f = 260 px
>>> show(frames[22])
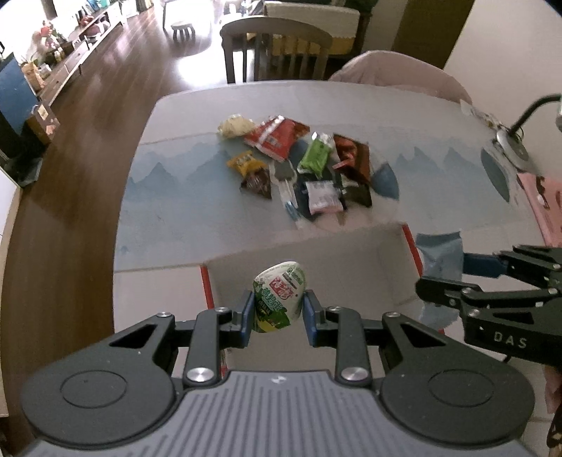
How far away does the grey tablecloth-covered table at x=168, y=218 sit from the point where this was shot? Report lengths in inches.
About 17.4 in from the camera.
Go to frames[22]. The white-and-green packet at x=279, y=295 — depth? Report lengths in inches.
It's roughly 5.6 in from the lens.
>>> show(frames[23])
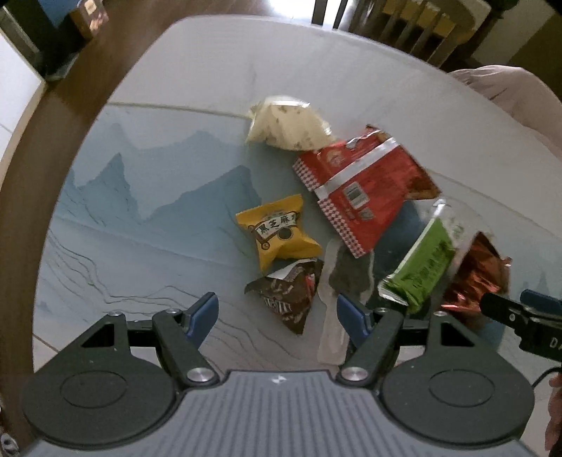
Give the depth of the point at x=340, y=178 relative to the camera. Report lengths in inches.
Maybe 8.3 in.
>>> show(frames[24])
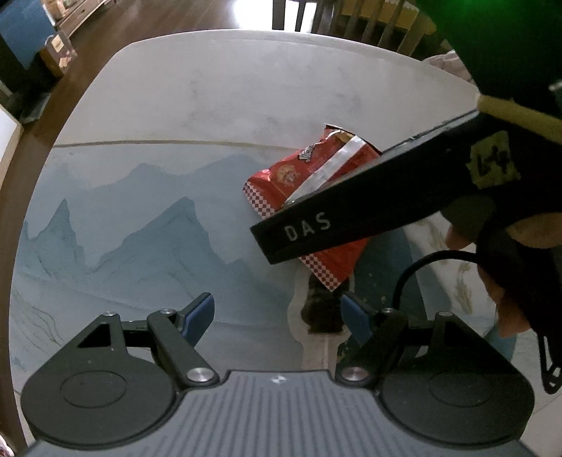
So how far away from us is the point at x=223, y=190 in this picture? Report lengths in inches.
Roughly 8.1 in.
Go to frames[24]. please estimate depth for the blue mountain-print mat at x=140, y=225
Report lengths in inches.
The blue mountain-print mat at x=140, y=225 sits about 7.6 in away.
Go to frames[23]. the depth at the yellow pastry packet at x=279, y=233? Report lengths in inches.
Roughly 8.0 in from the viewpoint.
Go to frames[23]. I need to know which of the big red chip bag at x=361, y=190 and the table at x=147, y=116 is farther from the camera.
The table lies farther out.
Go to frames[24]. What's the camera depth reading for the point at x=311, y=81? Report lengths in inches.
That's 9.4 in.
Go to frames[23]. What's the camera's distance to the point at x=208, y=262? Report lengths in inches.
Somewhere near 8.7 in.
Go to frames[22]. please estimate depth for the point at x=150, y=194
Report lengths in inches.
It's about 18.2 in away.
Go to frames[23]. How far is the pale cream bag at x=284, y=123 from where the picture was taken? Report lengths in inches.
7.8 in, roughly.
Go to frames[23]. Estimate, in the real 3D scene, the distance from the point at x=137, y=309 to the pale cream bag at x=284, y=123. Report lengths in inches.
The distance is about 8.1 in.
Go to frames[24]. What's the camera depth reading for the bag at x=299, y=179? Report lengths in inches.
Its depth is about 7.0 in.
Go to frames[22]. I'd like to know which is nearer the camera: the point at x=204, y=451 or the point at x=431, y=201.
The nearer one is the point at x=204, y=451.
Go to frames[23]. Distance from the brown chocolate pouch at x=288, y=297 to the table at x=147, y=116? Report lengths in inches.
~9.3 in
